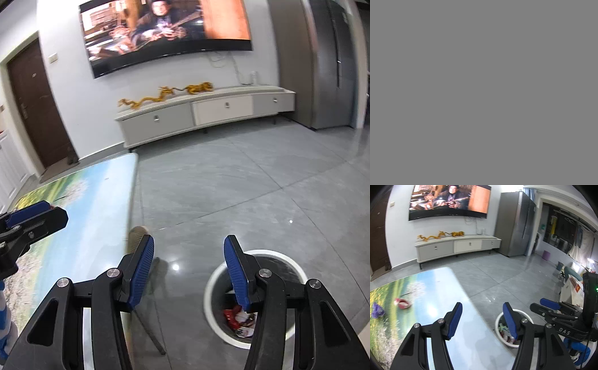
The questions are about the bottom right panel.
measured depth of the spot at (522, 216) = 143.6cm
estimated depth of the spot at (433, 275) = 34.7cm
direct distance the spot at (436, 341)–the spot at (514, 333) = 6.8cm
